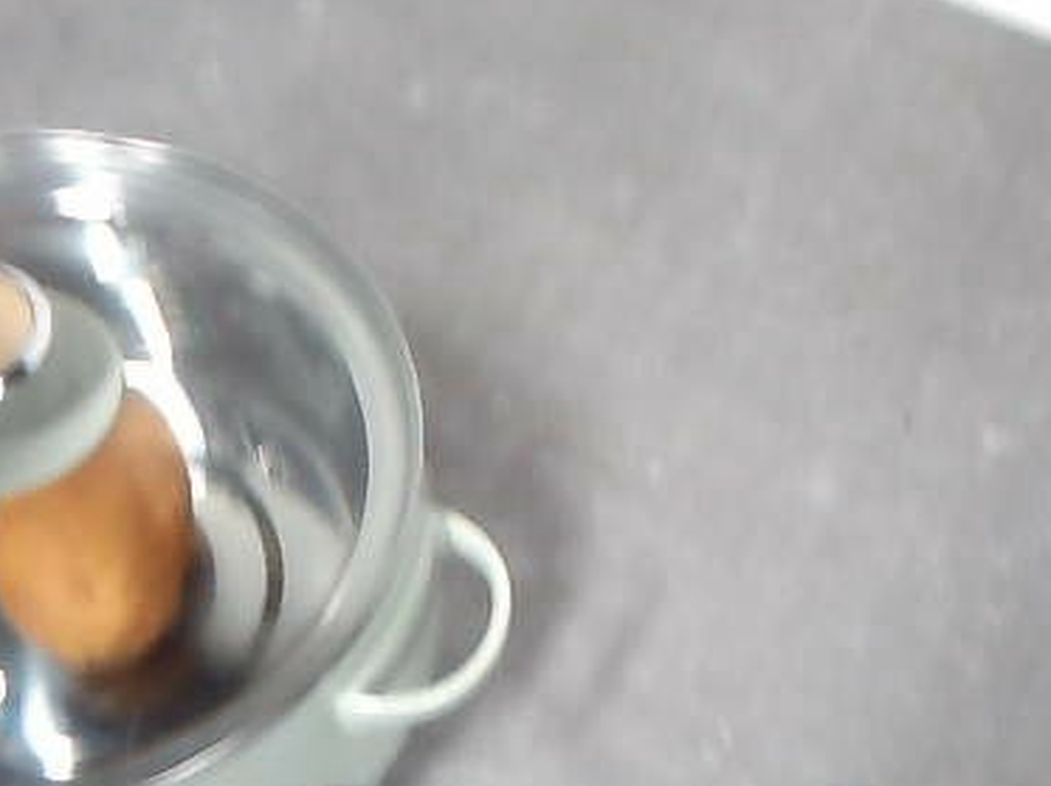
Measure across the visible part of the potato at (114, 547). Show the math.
Actual size ≈ 7.0 cm
Endpoints: (14, 629), (187, 489)
Apparent size = sqrt((187 - 14)^2 + (629 - 489)^2) = 223 px
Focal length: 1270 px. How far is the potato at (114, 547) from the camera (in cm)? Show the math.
Depth = focal length * actual size / apparent size = 1270 * 7.0 / 223 = 39.9 cm
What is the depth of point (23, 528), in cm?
40.2
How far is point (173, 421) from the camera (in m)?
0.468
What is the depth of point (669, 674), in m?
0.514
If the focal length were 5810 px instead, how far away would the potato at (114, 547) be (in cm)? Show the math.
Depth = focal length * actual size / apparent size = 5810 * 7.0 / 223 = 182.4 cm
